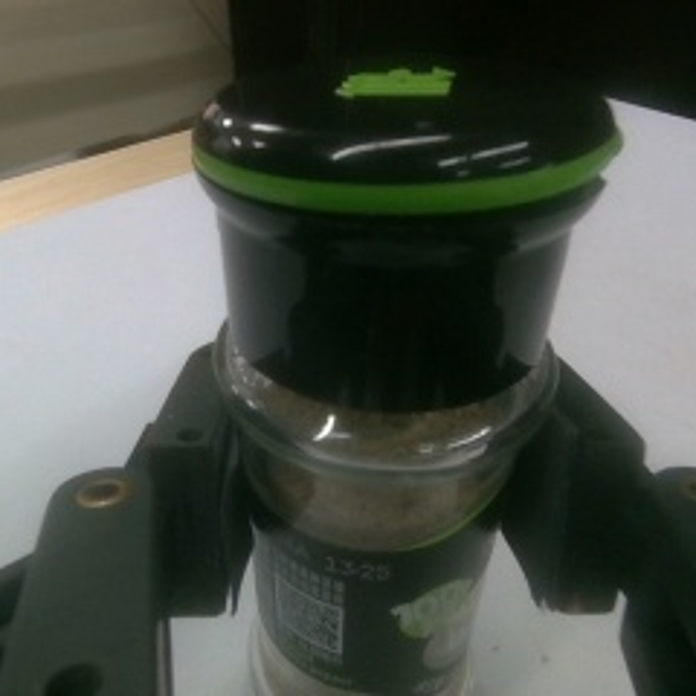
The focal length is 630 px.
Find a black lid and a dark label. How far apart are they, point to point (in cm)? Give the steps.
Black lid: at (398, 140), depth ≈ 4.7 cm
Dark label: at (363, 610), depth ≈ 7.4 cm
Difference across the image ≈ 4.6 cm
Depth difference = 7.4 − 4.7 = 2.7 cm
Straight-line distance = √(difference across the image² + depth difference²) = √(4.6² + 2.7²) = 5.3 cm
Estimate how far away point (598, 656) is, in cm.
13.3
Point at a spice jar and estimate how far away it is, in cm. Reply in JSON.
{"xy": [404, 184], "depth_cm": 4.6}
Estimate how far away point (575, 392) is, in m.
0.079
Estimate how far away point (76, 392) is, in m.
0.194
